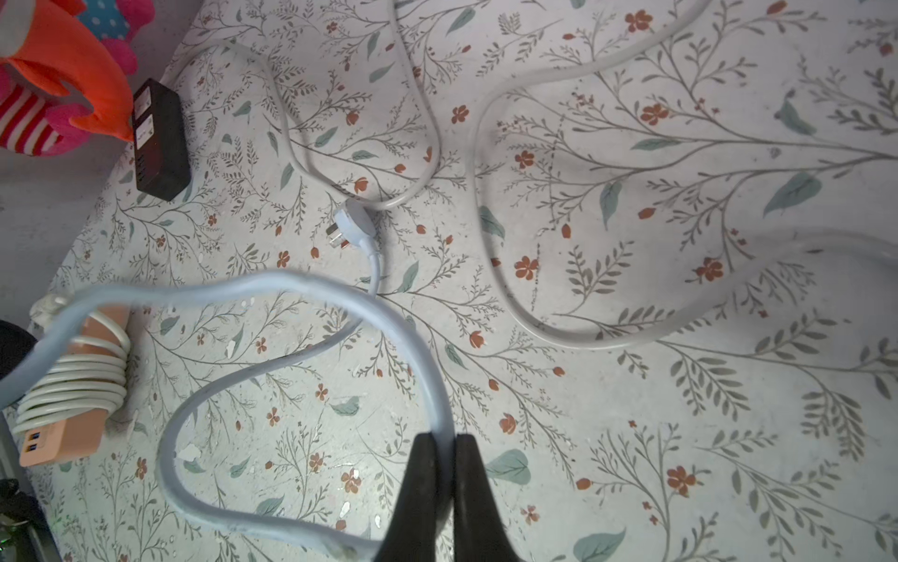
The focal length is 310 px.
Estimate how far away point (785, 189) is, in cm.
18.6
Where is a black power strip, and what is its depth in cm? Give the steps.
Pixel: (160, 141)
Edges: (157, 81), (164, 199)
Span in the image = sqrt((164 - 157)^2 + (199 - 81)^2) = 118 px
Physical span: about 15.9 cm
Depth = focal length * physical span / span in the image = 310 * 15.9 / 118 = 41.8 cm
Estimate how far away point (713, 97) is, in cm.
21.0
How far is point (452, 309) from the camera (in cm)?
24.2
